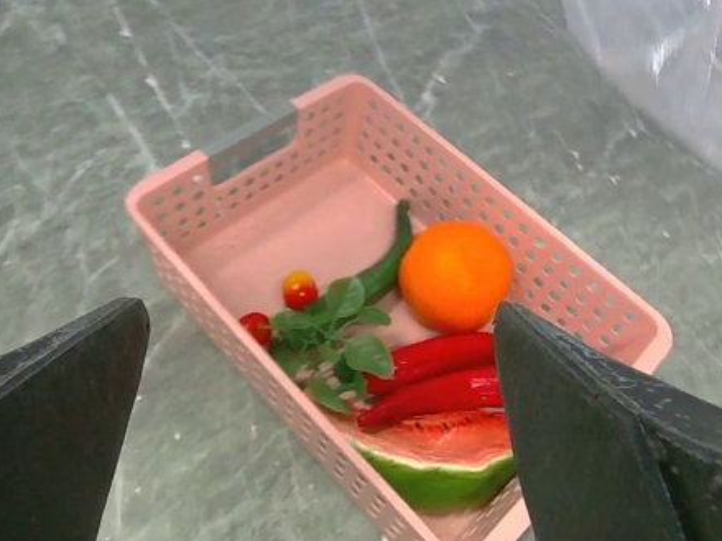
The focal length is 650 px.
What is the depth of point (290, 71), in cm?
60.9
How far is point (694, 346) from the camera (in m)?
0.489
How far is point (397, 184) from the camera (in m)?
0.518
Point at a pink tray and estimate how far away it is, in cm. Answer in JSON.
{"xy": [300, 189], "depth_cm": 52.0}
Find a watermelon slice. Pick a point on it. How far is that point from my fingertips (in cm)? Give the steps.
Where the fingertips would meet: pixel (349, 320), depth ≈ 14.9 cm
Watermelon slice: pixel (446, 461), depth ≈ 36.8 cm
Ahead = object depth − fingertip depth = 36.8 − 14.9 = 21.9 cm
Right of the fingertips ≈ 5.8 cm
Down from the fingertips ≈ 10.8 cm
Straight-line distance = √(ahead² + right² + down²) = √(21.9² + 5.8² + 10.8²) = 25.1 cm
